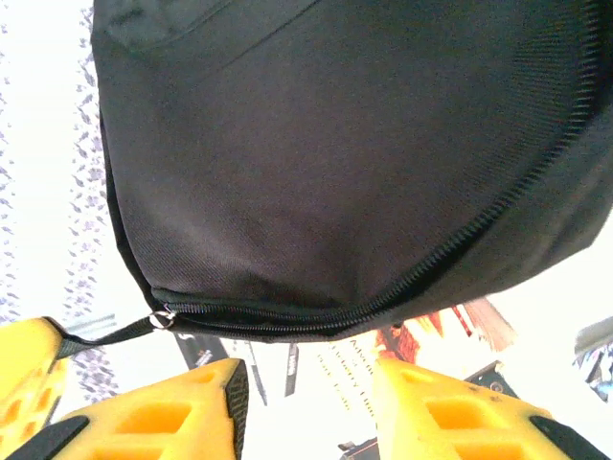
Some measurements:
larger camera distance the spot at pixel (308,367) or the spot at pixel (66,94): The spot at pixel (66,94).
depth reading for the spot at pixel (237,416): 8.7 cm.
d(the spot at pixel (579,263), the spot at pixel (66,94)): 56.4 cm.
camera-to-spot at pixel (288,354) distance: 40.6 cm.
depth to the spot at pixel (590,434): 21.5 cm.
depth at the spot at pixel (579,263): 20.8 cm.
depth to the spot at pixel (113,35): 23.9 cm.
